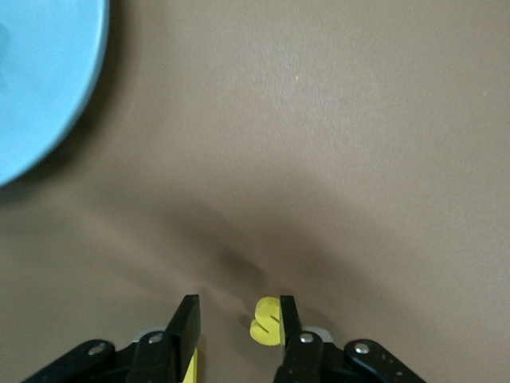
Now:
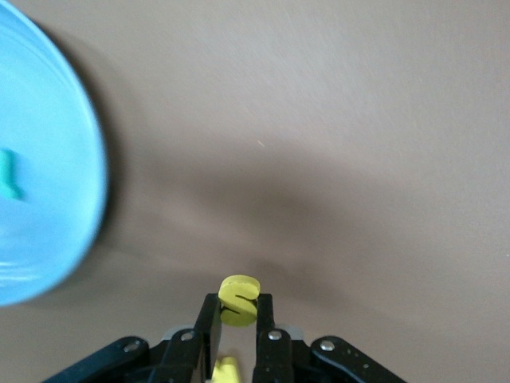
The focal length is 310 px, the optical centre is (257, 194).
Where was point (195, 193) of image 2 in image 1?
[203, 122]
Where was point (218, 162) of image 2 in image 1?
[240, 90]
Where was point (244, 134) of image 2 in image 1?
[279, 63]
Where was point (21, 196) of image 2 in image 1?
out of view
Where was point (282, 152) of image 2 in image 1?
[319, 95]
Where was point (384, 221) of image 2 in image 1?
[423, 207]
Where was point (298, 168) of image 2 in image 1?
[334, 119]
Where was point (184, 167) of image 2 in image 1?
[198, 87]
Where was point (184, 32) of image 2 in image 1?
out of view
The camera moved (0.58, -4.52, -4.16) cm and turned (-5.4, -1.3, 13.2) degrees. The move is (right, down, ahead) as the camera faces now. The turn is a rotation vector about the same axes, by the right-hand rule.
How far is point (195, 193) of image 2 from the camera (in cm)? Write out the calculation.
Same point in image 1: (203, 122)
Lens distortion: small
With the camera's turn undone = (203, 122) rotated by (5.4, 1.3, -13.2) degrees = (190, 105)
Disparity in y = 105 - 193 = -88 px
Pixels from centre = 105 - 194 = -89 px
Depth = (focal length · move down - pixels from centre · move ahead) / disparity = (310 · (-4.52) - (-89) · (-4.16)) / (-88) = (-1401.2 - 370.24) / (-88) = -1771.44 / (-88) = 20.1 cm
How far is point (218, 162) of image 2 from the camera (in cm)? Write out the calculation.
Same point in image 1: (240, 90)
Lens distortion: small
With the camera's turn undone = (240, 90) rotated by (5.4, 1.3, -13.2) degrees = (219, 63)
Disparity in y = 63 - 162 = -99 px
Pixels from centre = 63 - 194 = -131 px
Depth = (focal length · move down - pixels from centre · move ahead) / disparity = (310 · (-4.52) - (-131) · (-4.16)) / (-99) = (-1401.2 - 544.96) / (-99) = -1946.16 / (-99) = 19.7 cm
